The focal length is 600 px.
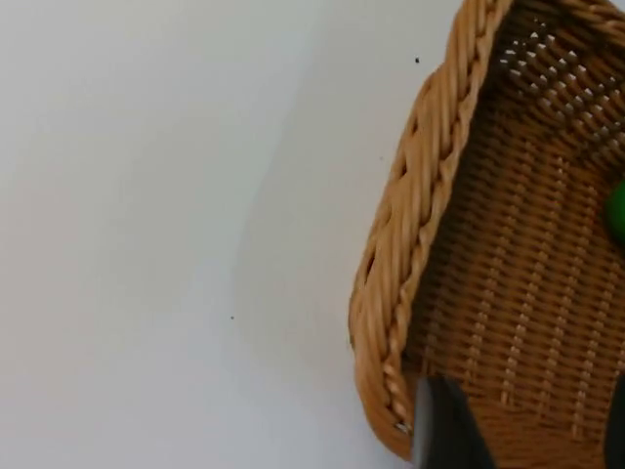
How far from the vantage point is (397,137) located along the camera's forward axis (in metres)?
0.278

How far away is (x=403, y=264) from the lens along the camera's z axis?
0.205m

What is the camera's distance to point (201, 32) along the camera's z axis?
0.244m

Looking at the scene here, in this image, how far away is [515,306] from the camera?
0.289m

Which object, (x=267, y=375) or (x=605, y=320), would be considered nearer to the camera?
(x=267, y=375)

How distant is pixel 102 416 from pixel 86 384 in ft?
0.042

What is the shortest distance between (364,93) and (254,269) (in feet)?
0.317

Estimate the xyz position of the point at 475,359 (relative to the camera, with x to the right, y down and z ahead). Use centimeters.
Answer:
(7.3, 5.3, 27.7)

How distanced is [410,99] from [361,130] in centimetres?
3.2

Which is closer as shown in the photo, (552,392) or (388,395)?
(388,395)

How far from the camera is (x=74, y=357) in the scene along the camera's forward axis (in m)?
0.213

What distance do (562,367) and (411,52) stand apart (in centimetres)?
17.0

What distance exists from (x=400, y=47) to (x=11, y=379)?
21.4cm

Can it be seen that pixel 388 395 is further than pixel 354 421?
No

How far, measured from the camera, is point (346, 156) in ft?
0.873

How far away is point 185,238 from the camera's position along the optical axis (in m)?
0.233

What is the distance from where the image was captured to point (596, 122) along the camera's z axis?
0.293m

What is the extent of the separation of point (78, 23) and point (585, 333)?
269 mm

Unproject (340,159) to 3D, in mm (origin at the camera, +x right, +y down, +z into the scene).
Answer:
(11, -38, 265)

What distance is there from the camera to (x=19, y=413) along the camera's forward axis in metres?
0.204

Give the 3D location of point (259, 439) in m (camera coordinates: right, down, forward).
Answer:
(-0.023, 0.077, 0.239)
